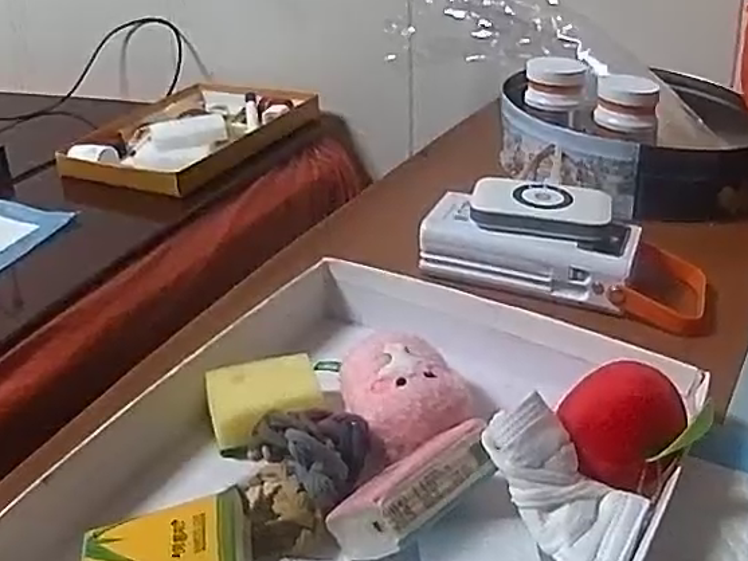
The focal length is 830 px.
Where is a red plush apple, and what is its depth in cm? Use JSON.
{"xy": [625, 424], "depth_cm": 36.2}
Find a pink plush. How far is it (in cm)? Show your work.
Pixel: (412, 387)
Edge pixels: (358, 414), (445, 362)
Apparent size = √((445 - 358)² + (414 - 362)²) = 101 px
Actual size ≈ 5.3 cm
Distance = focal length · actual size / apparent size = 830 · 5.3 / 101 = 43.6 cm
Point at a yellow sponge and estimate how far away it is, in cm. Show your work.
Pixel: (265, 400)
Edge pixels: (208, 414), (323, 384)
Apparent size = √((323 - 208)² + (414 - 384)²) = 119 px
Actual size ≈ 6.2 cm
Distance = focal length · actual size / apparent size = 830 · 6.2 / 119 = 43.2 cm
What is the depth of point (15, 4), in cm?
124.6
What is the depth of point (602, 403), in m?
0.367
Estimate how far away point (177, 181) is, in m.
0.865
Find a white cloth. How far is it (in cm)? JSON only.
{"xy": [564, 491], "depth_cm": 34.8}
